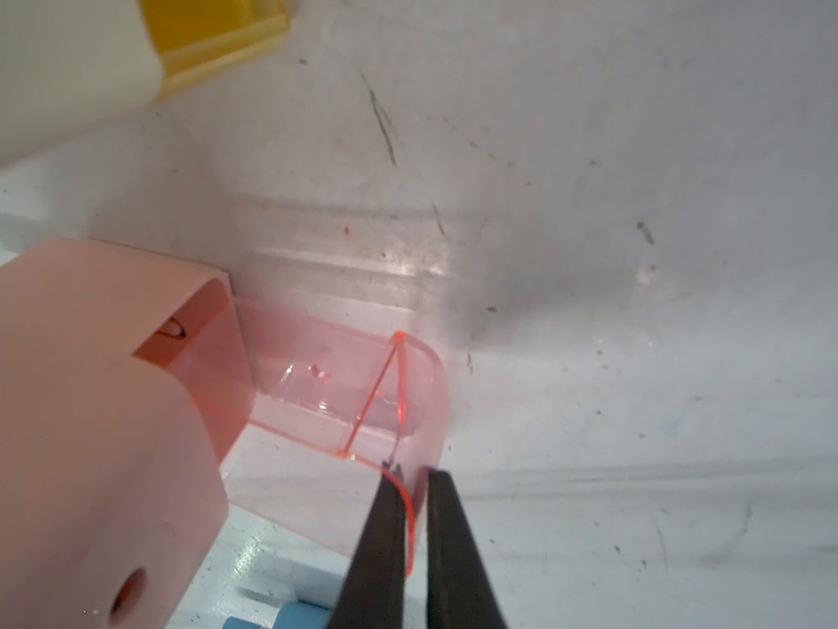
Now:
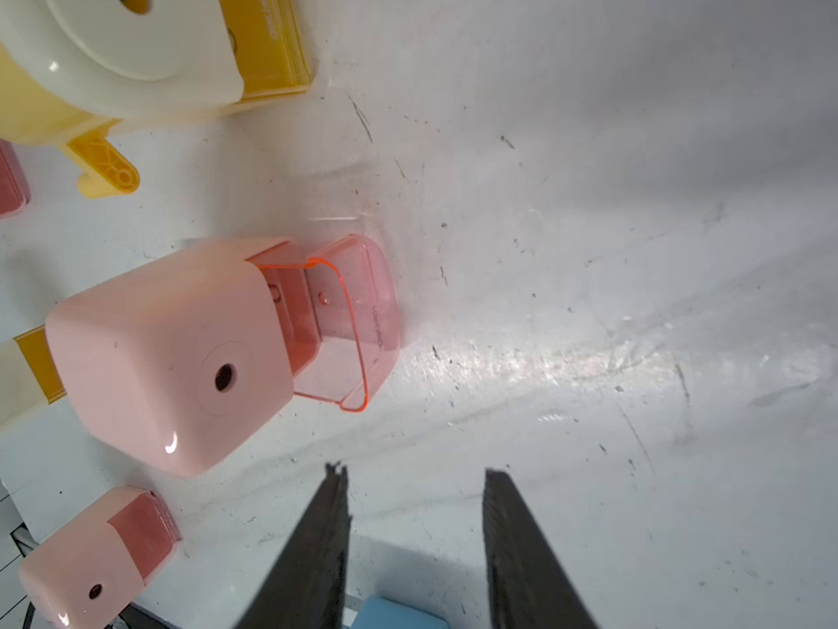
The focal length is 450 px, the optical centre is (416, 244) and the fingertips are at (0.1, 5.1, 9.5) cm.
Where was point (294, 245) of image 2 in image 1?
[226, 290]
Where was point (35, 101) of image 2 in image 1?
out of view
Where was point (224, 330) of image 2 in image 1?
[130, 528]
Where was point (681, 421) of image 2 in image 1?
[723, 545]
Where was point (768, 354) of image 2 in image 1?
out of view
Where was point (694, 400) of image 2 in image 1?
[750, 534]
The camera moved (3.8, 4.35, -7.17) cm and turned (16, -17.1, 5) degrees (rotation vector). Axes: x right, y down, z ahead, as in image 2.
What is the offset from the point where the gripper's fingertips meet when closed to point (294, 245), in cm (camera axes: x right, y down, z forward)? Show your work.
In image 1: (226, 290)
Lens distortion: small
Without the rotation = (226, 290) rotated by (-16, 17.1, -5) degrees = (373, 427)
Shift in y = 427 - 245 = 182 px
Pixels from centre = 427 - 244 = 183 px
Depth = (focal length * move down - pixels from centre * move ahead) / shift = (450 * 4.35 - 183 * (-7.17)) / 182 = (1957.5 - (-1312.11)) / 182 = 3269.61 / 182 = 18.0 cm
Right of the camera = (x - centre x) * depth / focal length = (294 - 416) * 18.0 / 450 = -4.9 cm
Down from the camera = (y - centre y) * depth / focal length = (245 - 244) * 18.0 / 450 = 0.0 cm
Offset = (right, down, depth) - fingertips = (-4.9, 0.0, 18.0) - (0.1, 5.1, 9.5) = (-5.0, -5.1, 8.5) cm
Would the fingertips close on that exact spot? no
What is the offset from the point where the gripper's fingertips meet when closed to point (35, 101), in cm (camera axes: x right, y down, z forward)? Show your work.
In image 1: out of view, so can't triangulate
Depth by eye: about 11.3 cm
Right of the camera: about -9.6 cm
Down from the camera: about -3.4 cm
Offset = (right, down, depth) - fingertips = (-9.6, -3.4, 11.3) - (0.1, 5.1, 9.5) = (-9.7, -8.5, 1.8) cm
Would the fingertips close on that exact spot? no
